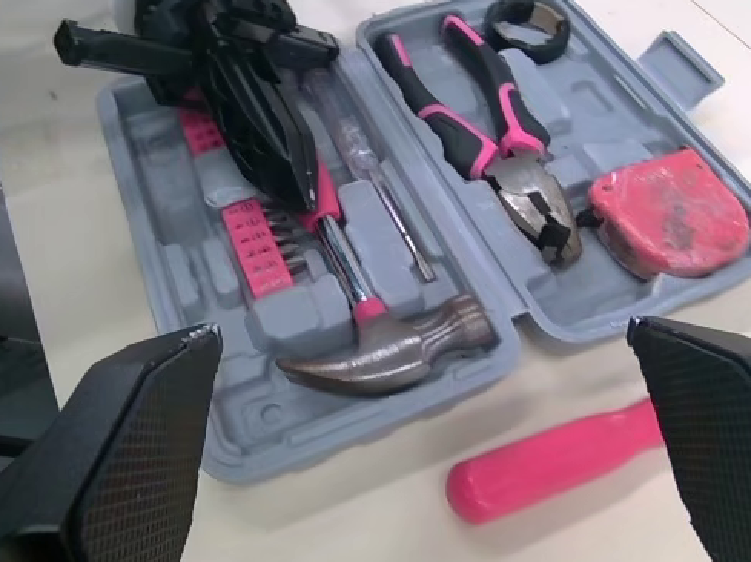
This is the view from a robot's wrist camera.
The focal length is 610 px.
checking depth order, the pink-handled pliers or the pink bit holder nearer the camera? Reply in plain English.
Of the pink-handled pliers and the pink bit holder, the shallower in depth is the pink bit holder.

I'm curious how wide the red tape measure is. Reply in plain English.
The real-world width of the red tape measure is close to 6 cm.

What's the camera depth reading for the black tape roll? Reply in plain English.
As far as I can tell, the black tape roll is 33 cm from the camera.

Which is at a greater distance from the camera, the plastic-wrapped screwdriver or the hammer? Reply in plain English.
Comparing how far the plastic-wrapped screwdriver and the hammer are from the camera, the farther is the plastic-wrapped screwdriver.

